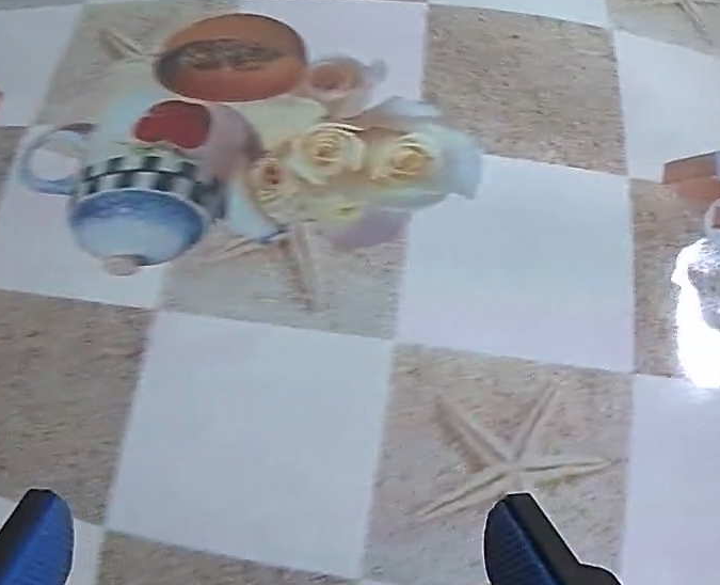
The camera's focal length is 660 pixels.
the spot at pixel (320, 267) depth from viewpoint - 18 cm
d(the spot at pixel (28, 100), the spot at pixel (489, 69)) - 16 cm
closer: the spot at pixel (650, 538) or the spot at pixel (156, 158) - The spot at pixel (650, 538)
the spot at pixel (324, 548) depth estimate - 15 cm
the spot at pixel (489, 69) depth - 20 cm
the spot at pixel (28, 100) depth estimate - 21 cm
